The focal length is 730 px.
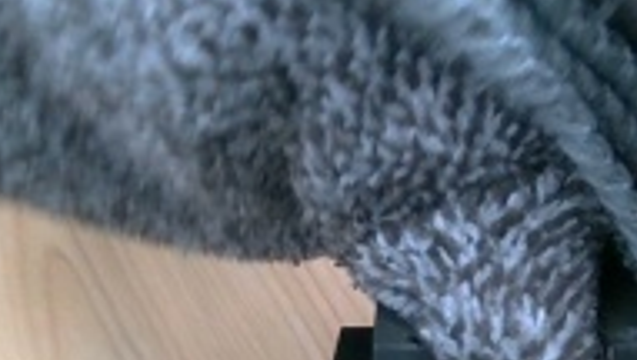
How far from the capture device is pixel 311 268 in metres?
0.21

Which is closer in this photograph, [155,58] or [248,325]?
[155,58]

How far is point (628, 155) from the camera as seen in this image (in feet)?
0.25

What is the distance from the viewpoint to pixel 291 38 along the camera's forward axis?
82 mm

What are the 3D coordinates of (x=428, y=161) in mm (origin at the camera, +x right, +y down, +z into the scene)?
(12, -2, 79)

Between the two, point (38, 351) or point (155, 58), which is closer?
point (155, 58)

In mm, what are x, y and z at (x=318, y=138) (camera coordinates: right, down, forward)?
(0, -5, 85)

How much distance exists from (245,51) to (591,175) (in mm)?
40

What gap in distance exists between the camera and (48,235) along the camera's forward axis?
0.24 m

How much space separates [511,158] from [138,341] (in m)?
0.15

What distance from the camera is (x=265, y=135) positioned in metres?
0.09

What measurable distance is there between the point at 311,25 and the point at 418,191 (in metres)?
0.02

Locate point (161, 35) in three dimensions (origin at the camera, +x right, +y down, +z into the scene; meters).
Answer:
(-0.016, -0.016, 0.084)

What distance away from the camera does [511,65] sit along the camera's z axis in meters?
0.07

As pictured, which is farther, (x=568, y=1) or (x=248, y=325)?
(x=248, y=325)

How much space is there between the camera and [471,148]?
0.08m

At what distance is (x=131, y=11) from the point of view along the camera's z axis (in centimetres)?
8.4

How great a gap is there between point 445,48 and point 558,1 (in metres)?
0.01

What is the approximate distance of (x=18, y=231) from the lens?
9.39 inches

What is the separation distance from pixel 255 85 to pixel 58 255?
0.536 ft
